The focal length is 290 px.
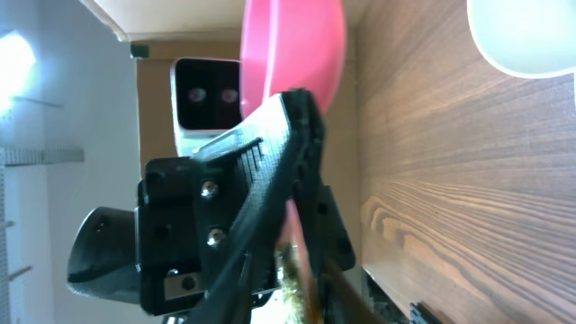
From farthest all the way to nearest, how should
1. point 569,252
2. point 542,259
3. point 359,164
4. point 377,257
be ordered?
1. point 359,164
2. point 377,257
3. point 542,259
4. point 569,252

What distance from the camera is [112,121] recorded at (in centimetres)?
232.4

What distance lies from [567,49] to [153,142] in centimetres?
99.5

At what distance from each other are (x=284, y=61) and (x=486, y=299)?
0.44 meters

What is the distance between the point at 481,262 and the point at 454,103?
0.742 feet

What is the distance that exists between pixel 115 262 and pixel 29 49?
2.50 meters

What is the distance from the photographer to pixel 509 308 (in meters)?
0.34

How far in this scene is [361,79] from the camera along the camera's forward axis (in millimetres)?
912

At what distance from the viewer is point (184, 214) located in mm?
141

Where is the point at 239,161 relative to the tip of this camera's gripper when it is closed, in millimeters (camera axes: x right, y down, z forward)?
(-17, -35, 19)

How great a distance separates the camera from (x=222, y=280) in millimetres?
73

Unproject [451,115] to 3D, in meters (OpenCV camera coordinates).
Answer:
(0.255, -0.070, 0.445)

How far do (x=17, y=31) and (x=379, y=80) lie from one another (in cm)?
259.7

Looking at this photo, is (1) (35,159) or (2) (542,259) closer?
(2) (542,259)

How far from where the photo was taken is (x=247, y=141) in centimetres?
9.6

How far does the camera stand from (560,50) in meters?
0.21

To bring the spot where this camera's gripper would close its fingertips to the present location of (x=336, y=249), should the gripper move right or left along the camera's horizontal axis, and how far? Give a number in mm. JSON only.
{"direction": "right", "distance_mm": 25}

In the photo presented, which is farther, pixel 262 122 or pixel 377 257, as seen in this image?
pixel 377 257

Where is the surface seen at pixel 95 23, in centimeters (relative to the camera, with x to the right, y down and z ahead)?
(-150.9, -110.0, 230.5)

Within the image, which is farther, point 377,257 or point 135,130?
point 135,130

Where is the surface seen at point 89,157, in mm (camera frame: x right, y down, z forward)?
(-1568, -36, 2322)

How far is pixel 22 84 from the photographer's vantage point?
6.955ft

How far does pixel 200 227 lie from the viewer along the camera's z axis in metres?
0.13

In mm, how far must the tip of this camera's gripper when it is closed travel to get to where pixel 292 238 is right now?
11

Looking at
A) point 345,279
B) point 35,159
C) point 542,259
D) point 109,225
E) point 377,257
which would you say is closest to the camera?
point 345,279

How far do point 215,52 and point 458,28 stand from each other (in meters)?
0.76

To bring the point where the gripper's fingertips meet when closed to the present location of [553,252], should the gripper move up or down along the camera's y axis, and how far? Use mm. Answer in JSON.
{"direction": "down", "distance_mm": 54}
